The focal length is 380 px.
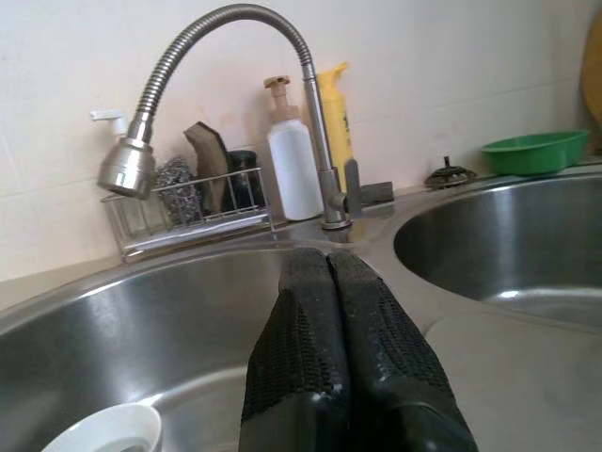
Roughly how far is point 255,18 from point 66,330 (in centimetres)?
37.8

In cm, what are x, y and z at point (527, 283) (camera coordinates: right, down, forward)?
(30.4, 8.1, 52.0)

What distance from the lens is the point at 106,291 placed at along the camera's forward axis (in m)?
0.435

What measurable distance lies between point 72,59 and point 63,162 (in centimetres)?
13.2

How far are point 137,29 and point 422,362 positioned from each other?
56.4 cm

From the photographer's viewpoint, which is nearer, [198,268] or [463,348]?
[463,348]

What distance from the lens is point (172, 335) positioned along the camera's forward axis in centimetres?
45.6

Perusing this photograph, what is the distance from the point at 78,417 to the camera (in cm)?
38.7

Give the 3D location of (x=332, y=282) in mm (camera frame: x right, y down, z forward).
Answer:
(6, 11, 77)

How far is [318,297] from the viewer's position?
70 millimetres

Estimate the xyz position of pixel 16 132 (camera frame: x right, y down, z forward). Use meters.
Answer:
(-0.371, -0.119, 0.493)

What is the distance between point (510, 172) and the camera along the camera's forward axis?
0.544m

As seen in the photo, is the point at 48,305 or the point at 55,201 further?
the point at 55,201

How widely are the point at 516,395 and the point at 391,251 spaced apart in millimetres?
220

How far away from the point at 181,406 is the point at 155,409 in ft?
0.088

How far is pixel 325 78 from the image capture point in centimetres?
52.2

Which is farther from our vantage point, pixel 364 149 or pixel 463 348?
pixel 364 149

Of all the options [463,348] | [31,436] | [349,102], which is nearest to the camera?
[463,348]

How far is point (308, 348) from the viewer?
0.060 metres

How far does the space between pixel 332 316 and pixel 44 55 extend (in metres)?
0.580

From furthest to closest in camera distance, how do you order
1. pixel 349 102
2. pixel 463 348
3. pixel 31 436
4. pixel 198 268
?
pixel 349 102 > pixel 198 268 > pixel 31 436 > pixel 463 348

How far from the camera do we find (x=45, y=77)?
0.487 m

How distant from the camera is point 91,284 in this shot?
0.437 m
